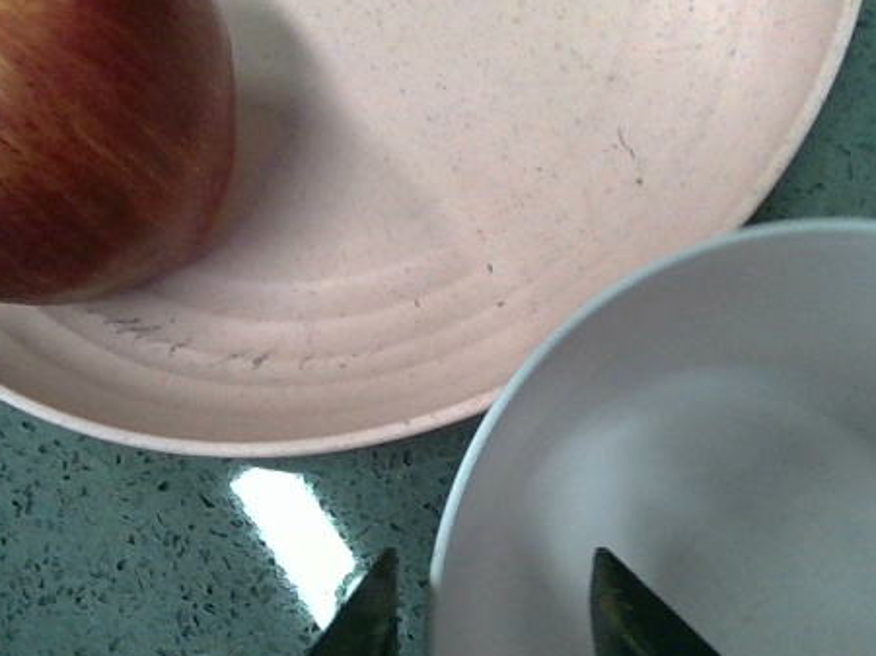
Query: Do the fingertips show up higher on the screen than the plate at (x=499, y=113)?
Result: No.
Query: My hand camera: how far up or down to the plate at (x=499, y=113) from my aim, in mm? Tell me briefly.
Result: 39 mm up relative to the gripper axis.
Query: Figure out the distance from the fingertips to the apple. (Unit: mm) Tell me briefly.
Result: 87 mm away.
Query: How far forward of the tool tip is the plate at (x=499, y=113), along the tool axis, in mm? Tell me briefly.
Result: Approx. 100 mm.
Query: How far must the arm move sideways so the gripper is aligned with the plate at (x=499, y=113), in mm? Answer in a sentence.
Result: It's 10 mm right.
